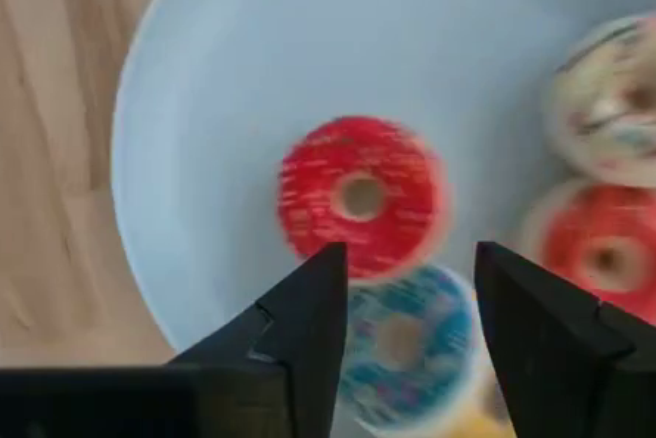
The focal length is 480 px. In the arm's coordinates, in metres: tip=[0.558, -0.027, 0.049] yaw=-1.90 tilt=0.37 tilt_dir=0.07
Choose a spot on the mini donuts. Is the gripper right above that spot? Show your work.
Mini donuts: pixel (360, 199)
Going straight down, the gripper lands at: (428, 252)
Offset right in the image: about -0.020 m
Offset up in the image: about 0.015 m
Image right, in the arm's axes = (cos(yaw), sin(yaw)) = (cos(-1.90), sin(-1.90)) = (-0.323, -0.946)
Image up, in the arm's axes = (-sin(yaw), cos(yaw)) = (0.946, -0.323)
Move = offset right * image right + offset up * image up = -0.020 * (-0.323, -0.946) + 0.015 * (0.946, -0.323) = (0.021, 0.014) m
Target = tip + move = (0.558, -0.027) + (0.021, 0.014) = (0.579, -0.013) m
Length of the move = sqrt(0.021^2 + 0.014^2) = 0.025 m
Lined up (within 0.02 m)? 0.025 >= 0.02, so no
